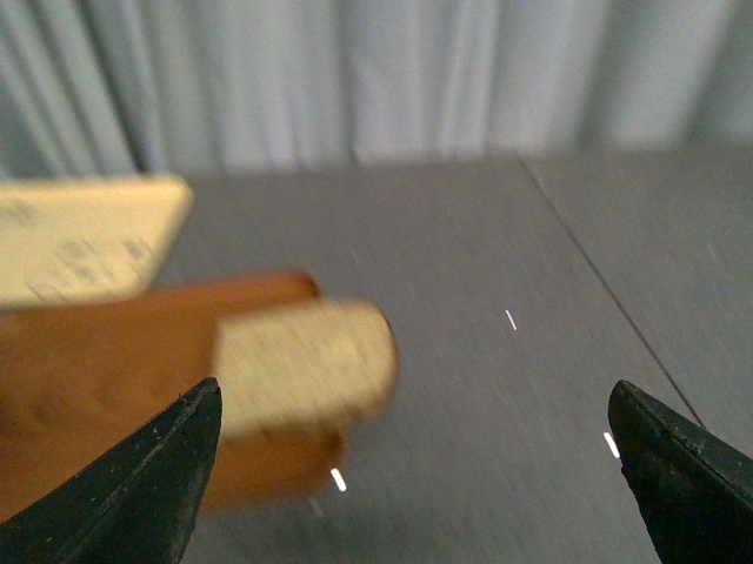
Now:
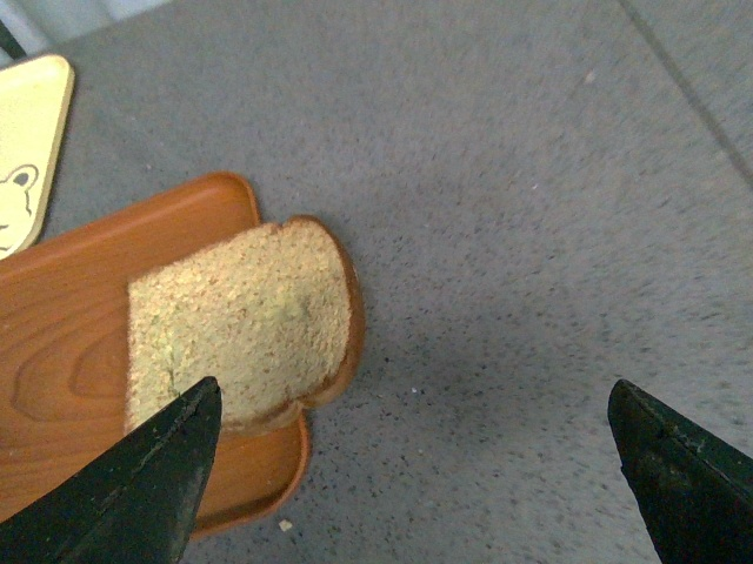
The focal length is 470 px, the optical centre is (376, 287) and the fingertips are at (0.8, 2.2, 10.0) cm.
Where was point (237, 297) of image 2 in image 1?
[310, 343]
